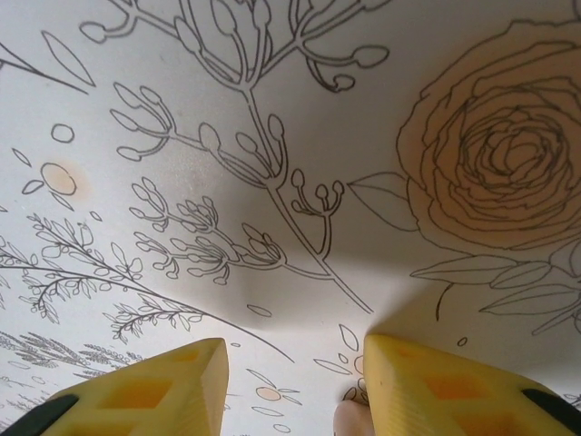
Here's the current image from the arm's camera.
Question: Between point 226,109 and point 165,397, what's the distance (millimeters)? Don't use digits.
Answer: fifty-three millimetres

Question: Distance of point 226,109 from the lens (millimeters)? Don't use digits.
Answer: sixty-four millimetres

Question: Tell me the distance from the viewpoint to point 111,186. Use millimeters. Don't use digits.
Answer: eighty-one millimetres

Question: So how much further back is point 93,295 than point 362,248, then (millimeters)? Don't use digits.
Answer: thirty-six millimetres

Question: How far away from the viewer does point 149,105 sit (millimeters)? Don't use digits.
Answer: sixty-seven millimetres

